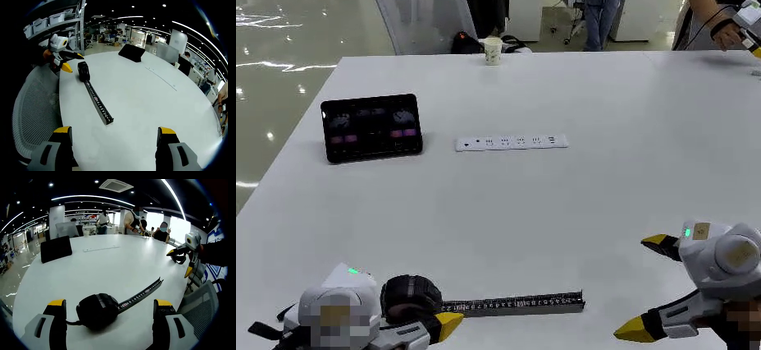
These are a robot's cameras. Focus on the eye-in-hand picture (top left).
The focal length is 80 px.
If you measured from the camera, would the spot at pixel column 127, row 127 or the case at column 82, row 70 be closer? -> The spot at pixel column 127, row 127
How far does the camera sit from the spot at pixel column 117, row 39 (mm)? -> Roughly 3650 millimeters
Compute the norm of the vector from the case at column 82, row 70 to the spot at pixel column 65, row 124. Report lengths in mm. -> Roughly 247 millimeters
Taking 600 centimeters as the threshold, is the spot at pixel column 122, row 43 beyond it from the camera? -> No
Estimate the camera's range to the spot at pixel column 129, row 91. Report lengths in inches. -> Roughly 12.2 inches
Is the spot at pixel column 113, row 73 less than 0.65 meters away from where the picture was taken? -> Yes
